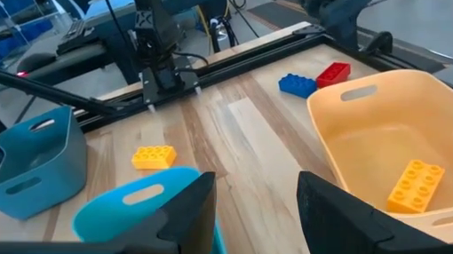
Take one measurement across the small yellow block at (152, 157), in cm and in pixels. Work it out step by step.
Physical size ≈ 6.9 cm
Opposite edges: (132, 157), (175, 157)
Apparent size = 175 − 132 = 43 px
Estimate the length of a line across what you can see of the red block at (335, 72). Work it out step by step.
Physical size ≈ 6.7 cm
Opposite edges: (316, 79), (350, 68)
Apparent size = √((350 − 316)² + (79 − 68)²) = 36 px
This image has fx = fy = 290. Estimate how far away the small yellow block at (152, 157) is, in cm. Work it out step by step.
Depth = focal length × physical size ÷ apparent size = 290 × 6.9 ÷ 43 = 46.5 cm
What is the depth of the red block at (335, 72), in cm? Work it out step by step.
Depth = focal length × physical size ÷ apparent size = 290 × 6.7 ÷ 36 = 54.0 cm
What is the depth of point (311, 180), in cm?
9.5
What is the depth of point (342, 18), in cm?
37.2
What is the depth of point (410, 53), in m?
2.235
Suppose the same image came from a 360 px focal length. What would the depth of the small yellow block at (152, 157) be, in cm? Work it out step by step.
Depth = focal length × physical size ÷ apparent size = 360 × 6.9 ÷ 43 = 57.8 cm
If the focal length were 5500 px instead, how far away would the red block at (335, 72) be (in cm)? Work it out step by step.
Depth = focal length × physical size ÷ apparent size = 5500 × 6.7 ÷ 36 = 1023.6 cm
